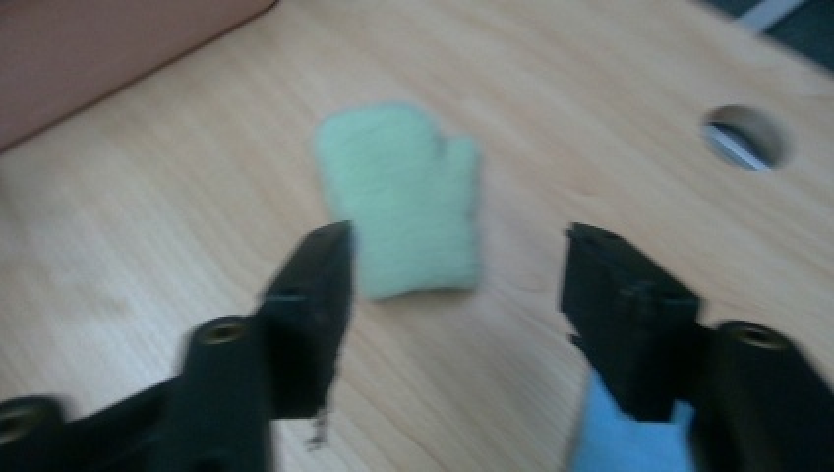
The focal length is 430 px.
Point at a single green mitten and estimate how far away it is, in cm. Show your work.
Pixel: (402, 203)
Edge pixels: (330, 206), (479, 191)
Size in the image = √((479 - 330)² + (206 - 191)²) = 150 px
True size ≈ 8.0 cm
Distance from the camera = focal length · true size / size in the image = 430 · 8.0 / 150 = 22.9 cm
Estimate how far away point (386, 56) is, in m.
0.286
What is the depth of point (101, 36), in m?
0.239
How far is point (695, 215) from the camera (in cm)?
24.0
